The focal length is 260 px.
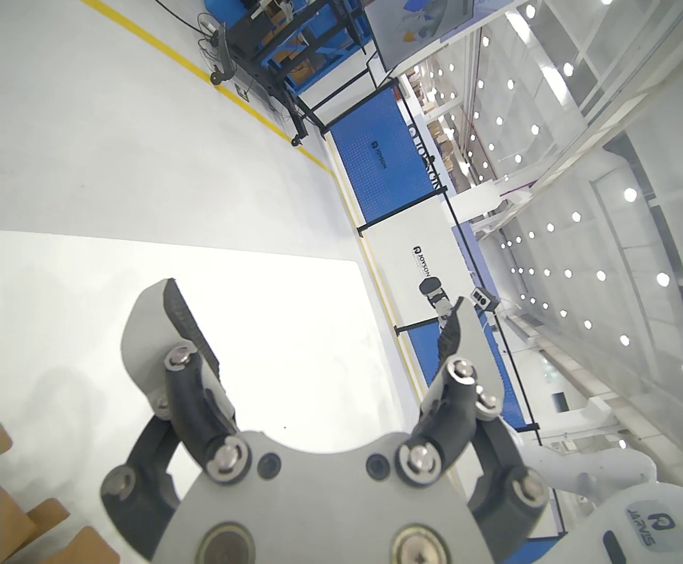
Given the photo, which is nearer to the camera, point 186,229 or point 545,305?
point 186,229

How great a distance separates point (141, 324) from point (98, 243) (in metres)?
0.213

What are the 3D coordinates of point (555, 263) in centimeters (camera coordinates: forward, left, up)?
(519.2, -485.8, 50.0)

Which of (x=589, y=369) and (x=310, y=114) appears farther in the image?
(x=589, y=369)

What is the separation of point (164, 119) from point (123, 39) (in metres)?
0.437

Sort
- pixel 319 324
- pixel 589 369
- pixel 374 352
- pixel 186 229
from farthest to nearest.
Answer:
pixel 589 369 → pixel 186 229 → pixel 374 352 → pixel 319 324

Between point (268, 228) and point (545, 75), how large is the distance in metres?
4.663

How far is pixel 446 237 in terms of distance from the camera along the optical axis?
9.867 ft

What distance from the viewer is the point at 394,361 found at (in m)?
2.995

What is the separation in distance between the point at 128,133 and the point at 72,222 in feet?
1.639

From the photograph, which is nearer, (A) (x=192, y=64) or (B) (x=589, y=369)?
(A) (x=192, y=64)

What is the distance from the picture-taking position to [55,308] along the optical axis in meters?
0.187

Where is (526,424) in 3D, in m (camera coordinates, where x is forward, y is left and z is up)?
(2.735, -2.261, -1.549)

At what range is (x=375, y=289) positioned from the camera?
3.265m

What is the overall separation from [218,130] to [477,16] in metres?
2.965

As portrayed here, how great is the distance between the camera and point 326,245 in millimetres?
2359

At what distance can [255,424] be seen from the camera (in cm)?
33.0

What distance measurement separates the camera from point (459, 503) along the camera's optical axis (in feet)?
0.169

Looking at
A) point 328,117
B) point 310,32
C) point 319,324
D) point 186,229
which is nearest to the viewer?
point 319,324

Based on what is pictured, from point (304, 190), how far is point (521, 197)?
4442 millimetres

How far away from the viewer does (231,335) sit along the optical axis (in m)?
0.342

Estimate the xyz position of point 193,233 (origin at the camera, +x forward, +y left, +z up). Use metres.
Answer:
(1.113, 0.585, 0.233)

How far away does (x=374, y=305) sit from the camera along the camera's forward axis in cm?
300.9
